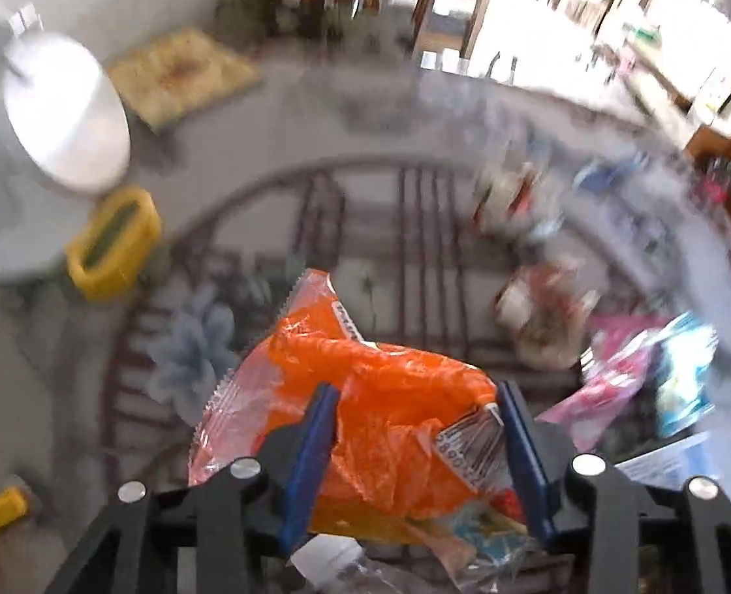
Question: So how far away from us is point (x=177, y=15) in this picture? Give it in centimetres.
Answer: I'd say 54 centimetres.

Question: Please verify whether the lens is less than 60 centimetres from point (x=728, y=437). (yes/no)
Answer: yes

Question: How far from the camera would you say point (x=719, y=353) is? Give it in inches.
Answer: The camera is 11 inches from point (x=719, y=353).

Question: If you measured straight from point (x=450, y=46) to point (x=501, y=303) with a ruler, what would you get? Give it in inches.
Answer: ~80 inches

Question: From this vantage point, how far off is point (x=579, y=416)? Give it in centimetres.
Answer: Roughly 19 centimetres from the viewpoint.

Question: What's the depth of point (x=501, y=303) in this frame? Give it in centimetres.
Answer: About 23 centimetres from the camera.

